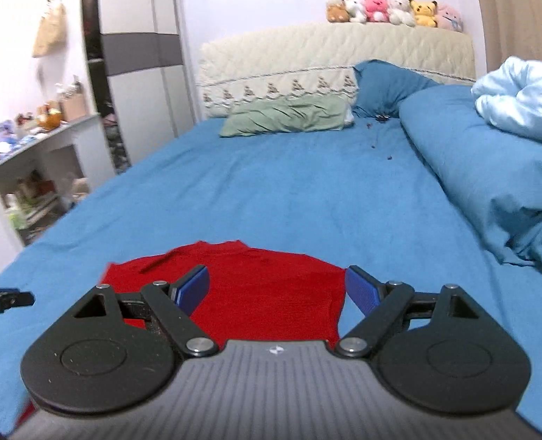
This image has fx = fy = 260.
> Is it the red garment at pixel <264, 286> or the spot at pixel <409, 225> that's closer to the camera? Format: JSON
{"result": "red garment at pixel <264, 286>"}
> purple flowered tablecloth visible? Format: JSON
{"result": false}
